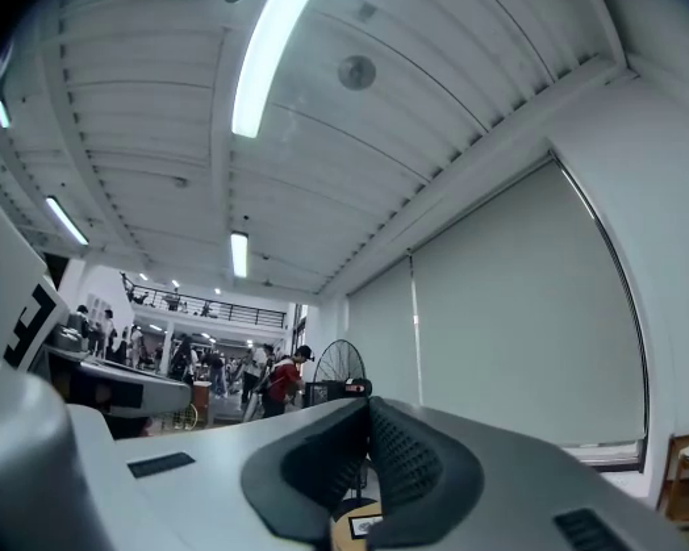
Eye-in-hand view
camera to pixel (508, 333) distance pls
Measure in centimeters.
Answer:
approximately 120.0 centimeters
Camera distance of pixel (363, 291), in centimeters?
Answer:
approximately 364.7 centimeters
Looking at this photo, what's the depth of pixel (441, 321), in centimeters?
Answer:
approximately 187.0 centimeters
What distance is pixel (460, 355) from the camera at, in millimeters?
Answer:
approximately 1539 millimeters
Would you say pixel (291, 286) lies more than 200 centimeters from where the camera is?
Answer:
yes
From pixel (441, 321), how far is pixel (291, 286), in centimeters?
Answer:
approximately 374.2 centimeters
